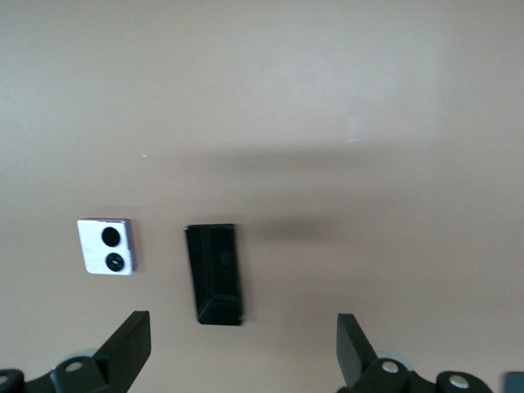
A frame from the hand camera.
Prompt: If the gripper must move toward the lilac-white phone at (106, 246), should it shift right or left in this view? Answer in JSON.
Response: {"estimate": "left"}

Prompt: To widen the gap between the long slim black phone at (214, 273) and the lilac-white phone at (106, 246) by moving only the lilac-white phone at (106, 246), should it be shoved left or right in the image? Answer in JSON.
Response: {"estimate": "left"}

